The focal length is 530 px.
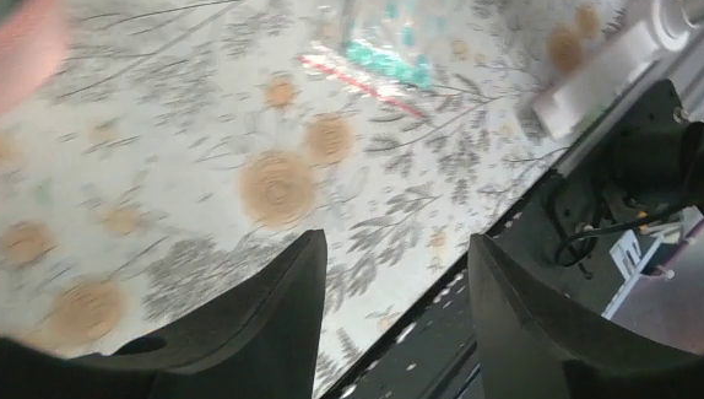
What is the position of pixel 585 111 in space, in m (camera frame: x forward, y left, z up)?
(0.379, -0.176, 0.066)

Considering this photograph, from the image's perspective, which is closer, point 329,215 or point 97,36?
point 97,36

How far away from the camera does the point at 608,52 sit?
399 millimetres

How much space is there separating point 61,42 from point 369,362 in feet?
0.756

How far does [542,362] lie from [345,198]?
0.808 ft

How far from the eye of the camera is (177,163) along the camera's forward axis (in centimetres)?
27.2

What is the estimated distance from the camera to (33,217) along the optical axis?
9.66 inches

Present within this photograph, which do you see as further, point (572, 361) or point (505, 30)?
point (505, 30)

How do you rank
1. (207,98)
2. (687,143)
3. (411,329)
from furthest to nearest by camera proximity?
(687,143) → (411,329) → (207,98)

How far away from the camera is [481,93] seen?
36.2cm

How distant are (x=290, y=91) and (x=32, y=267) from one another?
0.484 ft

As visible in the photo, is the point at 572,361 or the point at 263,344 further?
the point at 263,344

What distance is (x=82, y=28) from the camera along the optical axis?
10.02 inches

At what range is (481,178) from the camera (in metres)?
0.359

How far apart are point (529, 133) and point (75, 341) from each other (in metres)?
0.308

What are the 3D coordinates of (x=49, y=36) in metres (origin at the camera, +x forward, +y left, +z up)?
(0.247, 0.135, 0.073)

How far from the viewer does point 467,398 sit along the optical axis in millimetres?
346

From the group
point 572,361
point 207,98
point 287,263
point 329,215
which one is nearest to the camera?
point 572,361

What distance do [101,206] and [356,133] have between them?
139 mm

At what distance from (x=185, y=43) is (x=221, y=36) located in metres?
0.019

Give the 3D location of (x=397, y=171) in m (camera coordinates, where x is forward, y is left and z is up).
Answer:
(0.329, -0.030, 0.018)

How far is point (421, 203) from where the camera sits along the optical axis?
337 millimetres

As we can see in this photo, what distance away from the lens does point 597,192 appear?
1.293 ft
